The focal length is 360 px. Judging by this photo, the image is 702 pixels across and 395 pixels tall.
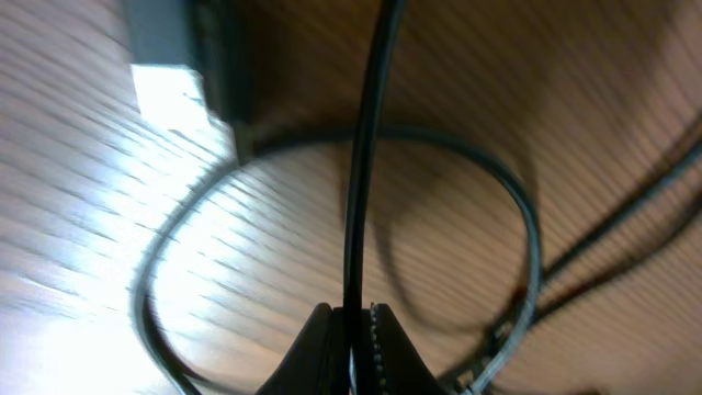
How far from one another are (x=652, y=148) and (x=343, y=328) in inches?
4.58

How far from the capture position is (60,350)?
0.12 meters

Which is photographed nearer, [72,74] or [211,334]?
[72,74]

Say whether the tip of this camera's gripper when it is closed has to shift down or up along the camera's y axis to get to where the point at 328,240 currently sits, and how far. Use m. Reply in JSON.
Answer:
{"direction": "up", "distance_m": 0.020}

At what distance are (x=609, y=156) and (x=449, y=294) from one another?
0.237 ft

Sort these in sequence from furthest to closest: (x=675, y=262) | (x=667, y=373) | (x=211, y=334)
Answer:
(x=667, y=373)
(x=675, y=262)
(x=211, y=334)

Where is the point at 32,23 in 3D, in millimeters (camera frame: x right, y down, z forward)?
(-64, -35, 71)

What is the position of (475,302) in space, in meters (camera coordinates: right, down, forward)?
(0.049, 0.042, 0.143)

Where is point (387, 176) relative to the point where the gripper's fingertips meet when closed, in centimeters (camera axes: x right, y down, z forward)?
(1.1, -4.0, 1.0)

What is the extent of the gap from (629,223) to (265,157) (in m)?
0.14

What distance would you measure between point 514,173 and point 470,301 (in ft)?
0.19

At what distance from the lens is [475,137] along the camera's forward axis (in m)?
0.10

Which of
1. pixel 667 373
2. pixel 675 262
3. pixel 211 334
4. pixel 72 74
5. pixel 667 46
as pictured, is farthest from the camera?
pixel 667 373

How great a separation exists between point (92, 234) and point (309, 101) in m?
0.07

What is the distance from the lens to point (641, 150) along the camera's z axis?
0.382 feet

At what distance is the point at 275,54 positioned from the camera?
0.269 feet

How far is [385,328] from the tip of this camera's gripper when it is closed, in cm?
2.1

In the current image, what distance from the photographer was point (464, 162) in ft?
0.35

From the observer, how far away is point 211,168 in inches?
3.69

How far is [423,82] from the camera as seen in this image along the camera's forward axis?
9.2cm

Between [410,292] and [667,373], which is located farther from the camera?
[667,373]

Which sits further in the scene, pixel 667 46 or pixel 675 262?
pixel 675 262

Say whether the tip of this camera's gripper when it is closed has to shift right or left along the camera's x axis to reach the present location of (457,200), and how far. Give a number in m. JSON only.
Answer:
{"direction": "right", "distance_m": 0.034}

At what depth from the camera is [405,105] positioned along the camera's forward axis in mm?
94

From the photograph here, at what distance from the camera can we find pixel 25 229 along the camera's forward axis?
93 millimetres

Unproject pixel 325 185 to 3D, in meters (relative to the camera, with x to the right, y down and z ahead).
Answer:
(-0.008, -0.004, 0.102)

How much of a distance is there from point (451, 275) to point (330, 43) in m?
0.09
